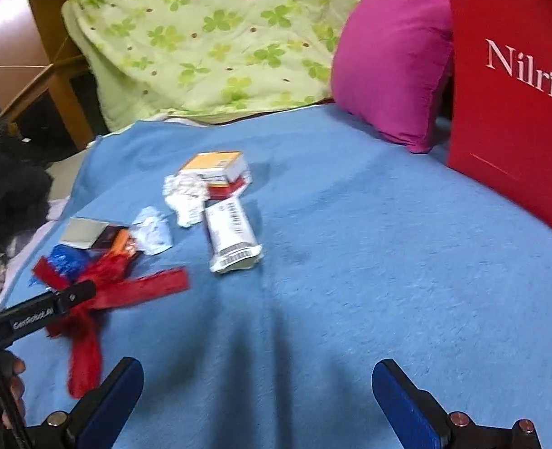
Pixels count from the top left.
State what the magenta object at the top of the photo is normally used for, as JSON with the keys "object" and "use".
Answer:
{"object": "pillow", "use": "supporting the head or body when resting"}
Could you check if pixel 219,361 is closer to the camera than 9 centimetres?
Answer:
Nope.
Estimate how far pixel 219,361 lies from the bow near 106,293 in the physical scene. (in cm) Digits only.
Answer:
14.1
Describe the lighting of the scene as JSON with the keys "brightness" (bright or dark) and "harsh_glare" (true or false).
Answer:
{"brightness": "bright", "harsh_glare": false}
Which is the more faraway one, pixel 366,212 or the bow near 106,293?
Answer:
pixel 366,212
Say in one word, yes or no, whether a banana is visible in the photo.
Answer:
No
